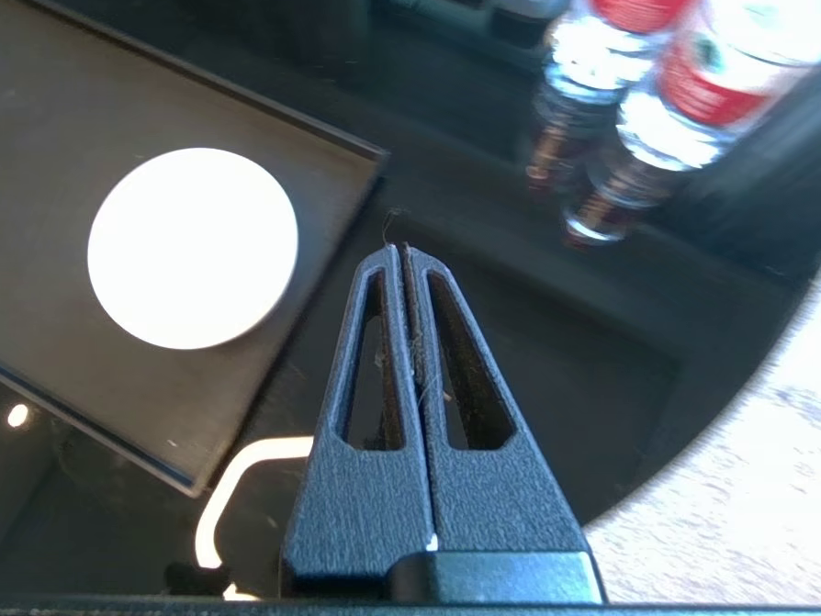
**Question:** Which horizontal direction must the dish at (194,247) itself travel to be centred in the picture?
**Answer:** right

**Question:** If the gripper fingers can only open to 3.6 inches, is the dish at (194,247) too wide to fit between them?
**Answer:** yes

